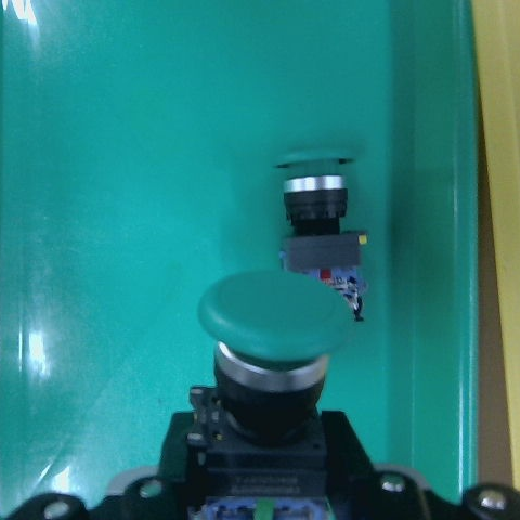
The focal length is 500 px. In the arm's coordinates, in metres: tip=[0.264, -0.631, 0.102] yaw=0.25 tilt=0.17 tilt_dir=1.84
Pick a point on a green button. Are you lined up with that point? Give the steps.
Green button: at (269, 314)
Going straight down, the gripper lands at: (245, 384)
Offset right in the image: about 0.001 m
Offset up in the image: about 0.042 m
Image right, in the arm's axes = (cos(yaw), sin(yaw)) = (cos(0.25), sin(0.25)) = (0.969, 0.247)
Image up, in the arm's axes = (-sin(yaw), cos(yaw)) = (-0.247, 0.969)
Move = offset right * image right + offset up * image up = 0.001 * (0.969, 0.247) + 0.042 * (-0.247, 0.969) = (-0.009, 0.041) m
Target = tip + move = (0.264, -0.631) + (-0.009, 0.041) = (0.255, -0.590) m
Length of the move = sqrt((-0.009)^2 + 0.041^2) = 0.042 m
Lined up (within 0.02 m)? 0.042 >= 0.02, so no
